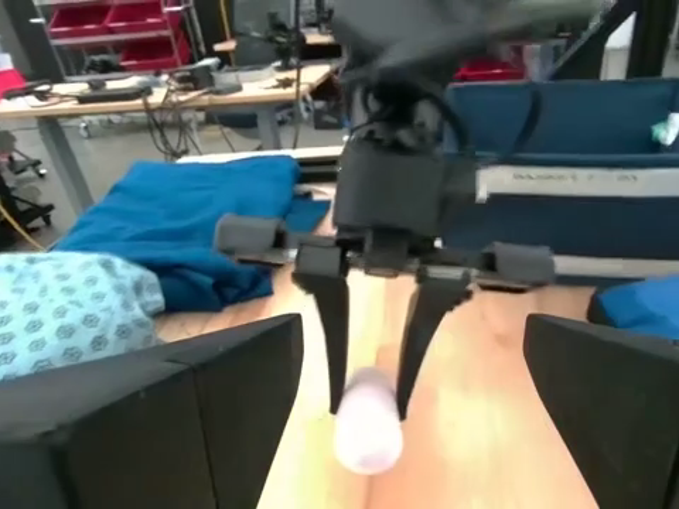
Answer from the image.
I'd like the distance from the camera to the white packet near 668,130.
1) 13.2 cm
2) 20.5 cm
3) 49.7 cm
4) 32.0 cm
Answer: 3) 49.7 cm
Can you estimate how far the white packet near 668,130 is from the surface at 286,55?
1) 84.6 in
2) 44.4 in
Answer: 1) 84.6 in
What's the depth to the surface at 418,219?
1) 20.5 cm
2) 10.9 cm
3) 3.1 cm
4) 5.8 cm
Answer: 1) 20.5 cm
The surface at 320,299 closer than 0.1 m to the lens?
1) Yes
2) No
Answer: 2) No
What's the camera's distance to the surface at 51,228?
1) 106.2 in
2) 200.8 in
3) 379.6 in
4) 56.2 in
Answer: 1) 106.2 in
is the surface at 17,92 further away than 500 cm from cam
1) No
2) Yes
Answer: 1) No
